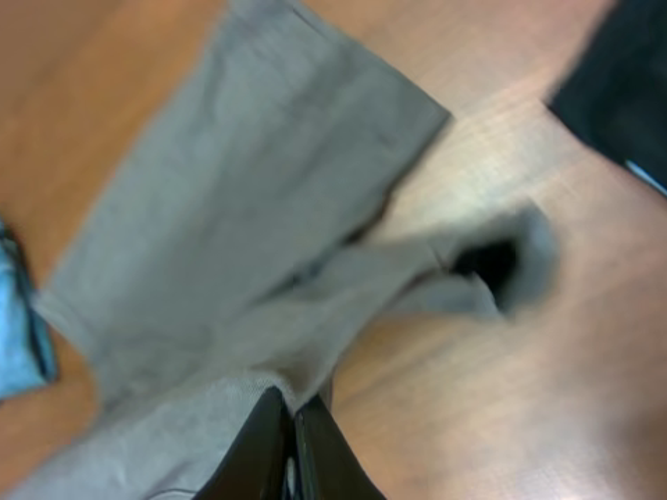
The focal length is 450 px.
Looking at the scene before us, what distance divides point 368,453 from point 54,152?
566 mm

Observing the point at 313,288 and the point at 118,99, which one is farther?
the point at 118,99

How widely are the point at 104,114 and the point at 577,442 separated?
614 mm

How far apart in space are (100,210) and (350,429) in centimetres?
40.6

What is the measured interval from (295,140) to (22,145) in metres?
0.466

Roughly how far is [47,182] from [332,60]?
0.450 m

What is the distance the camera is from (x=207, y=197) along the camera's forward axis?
1.582 feet

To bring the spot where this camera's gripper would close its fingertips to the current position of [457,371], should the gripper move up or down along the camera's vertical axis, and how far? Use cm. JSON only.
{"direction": "down", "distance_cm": 6.9}

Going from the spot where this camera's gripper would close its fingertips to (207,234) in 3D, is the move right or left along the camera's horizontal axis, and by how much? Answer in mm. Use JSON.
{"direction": "left", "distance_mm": 130}

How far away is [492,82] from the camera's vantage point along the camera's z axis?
0.383m

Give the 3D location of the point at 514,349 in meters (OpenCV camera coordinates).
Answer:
(0.145, 0.080, 0.379)

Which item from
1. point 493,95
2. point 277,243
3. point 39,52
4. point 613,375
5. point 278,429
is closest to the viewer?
point 278,429

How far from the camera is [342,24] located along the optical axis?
0.432m

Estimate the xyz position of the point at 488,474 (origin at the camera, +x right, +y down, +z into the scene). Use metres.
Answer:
(0.128, 0.187, 0.387)

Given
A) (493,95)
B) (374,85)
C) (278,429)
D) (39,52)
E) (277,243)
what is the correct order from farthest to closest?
1. (39,52)
2. (277,243)
3. (374,85)
4. (493,95)
5. (278,429)

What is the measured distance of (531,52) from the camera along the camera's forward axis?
0.372 m

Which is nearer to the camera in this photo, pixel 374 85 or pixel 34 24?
pixel 374 85

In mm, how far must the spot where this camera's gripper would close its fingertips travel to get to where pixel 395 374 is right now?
338

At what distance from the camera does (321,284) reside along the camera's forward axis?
43.2cm

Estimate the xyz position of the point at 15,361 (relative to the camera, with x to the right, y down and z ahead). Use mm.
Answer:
(-436, 154, 576)

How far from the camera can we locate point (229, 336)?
47.5 centimetres

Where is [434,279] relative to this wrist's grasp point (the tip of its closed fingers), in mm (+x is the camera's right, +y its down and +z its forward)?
(91, -10, 287)

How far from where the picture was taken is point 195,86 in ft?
1.609

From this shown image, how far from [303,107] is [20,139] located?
1.577 feet

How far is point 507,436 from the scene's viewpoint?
0.382 meters

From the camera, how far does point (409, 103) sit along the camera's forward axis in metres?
0.409

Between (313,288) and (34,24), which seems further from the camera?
(34,24)
